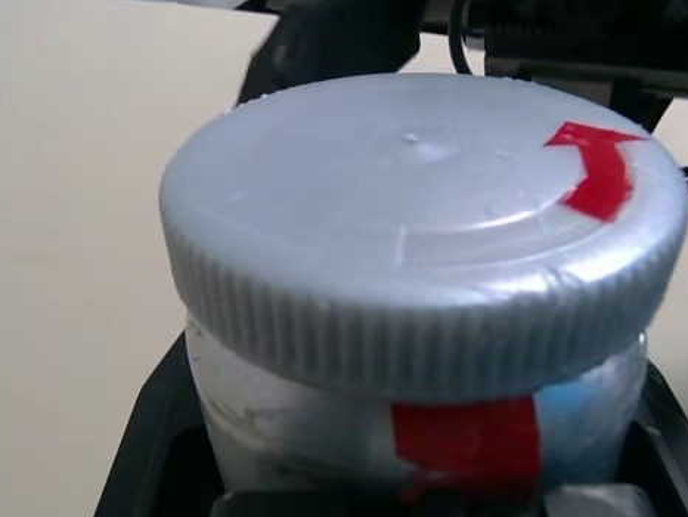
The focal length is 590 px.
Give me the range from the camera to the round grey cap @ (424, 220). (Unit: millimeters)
59 millimeters
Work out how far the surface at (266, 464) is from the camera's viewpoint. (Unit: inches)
2.7 inches
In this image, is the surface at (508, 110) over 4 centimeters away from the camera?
yes
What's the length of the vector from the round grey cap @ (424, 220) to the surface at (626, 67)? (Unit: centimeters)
11.1 centimeters
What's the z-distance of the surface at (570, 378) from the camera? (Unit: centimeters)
6.0 centimeters
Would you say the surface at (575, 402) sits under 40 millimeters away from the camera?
no
